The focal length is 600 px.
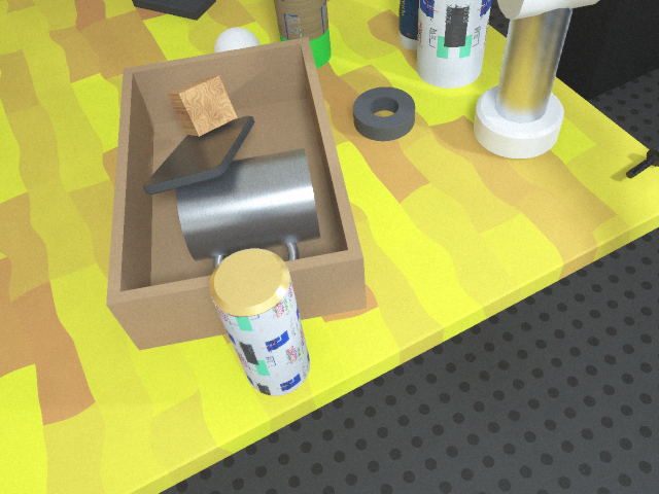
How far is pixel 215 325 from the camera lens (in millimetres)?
506

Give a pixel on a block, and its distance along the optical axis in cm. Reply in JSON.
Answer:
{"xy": [202, 105], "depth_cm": 56.8}

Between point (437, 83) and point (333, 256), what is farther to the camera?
point (437, 83)

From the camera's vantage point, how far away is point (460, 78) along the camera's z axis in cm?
68.0

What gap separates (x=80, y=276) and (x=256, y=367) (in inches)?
9.21

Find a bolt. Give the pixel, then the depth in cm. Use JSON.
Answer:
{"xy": [646, 163], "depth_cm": 58.0}

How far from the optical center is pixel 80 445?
1.544 ft

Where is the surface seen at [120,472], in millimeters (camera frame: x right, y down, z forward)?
(-158, 171, 455)

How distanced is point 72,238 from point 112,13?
0.405m

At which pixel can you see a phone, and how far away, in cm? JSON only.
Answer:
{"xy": [200, 156], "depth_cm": 51.7}

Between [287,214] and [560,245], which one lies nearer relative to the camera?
[287,214]

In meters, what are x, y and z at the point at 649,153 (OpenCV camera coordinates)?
(0.315, -0.092, 0.591)

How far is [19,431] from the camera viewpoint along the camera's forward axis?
1.579 feet

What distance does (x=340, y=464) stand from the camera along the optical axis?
1.257 metres

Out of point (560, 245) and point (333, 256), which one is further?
point (560, 245)

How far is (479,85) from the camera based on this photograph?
68.8 cm

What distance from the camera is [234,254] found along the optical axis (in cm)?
40.2

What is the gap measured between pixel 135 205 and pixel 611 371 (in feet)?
3.816

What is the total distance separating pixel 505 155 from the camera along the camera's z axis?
2.007 ft

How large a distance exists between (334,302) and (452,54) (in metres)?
0.323
